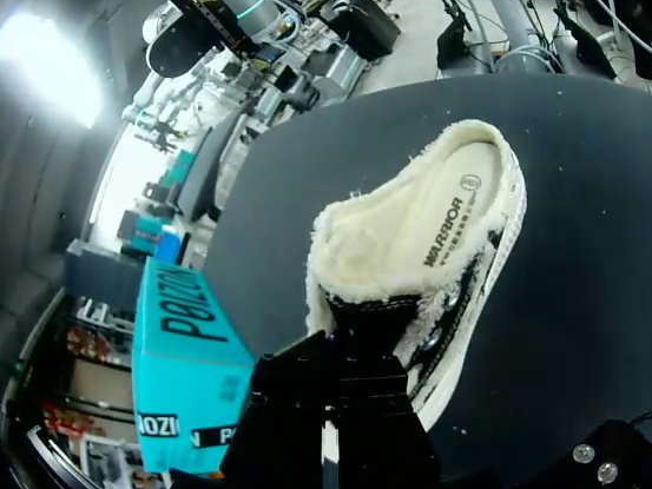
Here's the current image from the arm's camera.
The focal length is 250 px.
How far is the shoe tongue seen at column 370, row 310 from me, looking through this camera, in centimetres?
It's about 10.1 centimetres away.
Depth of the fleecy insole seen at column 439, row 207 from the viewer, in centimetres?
Maybe 15.5 centimetres.
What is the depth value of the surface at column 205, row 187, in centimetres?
Around 110.0 centimetres.
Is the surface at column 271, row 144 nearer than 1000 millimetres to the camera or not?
Yes
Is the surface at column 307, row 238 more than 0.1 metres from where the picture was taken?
Yes
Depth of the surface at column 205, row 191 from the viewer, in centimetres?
It's 110.4 centimetres away.
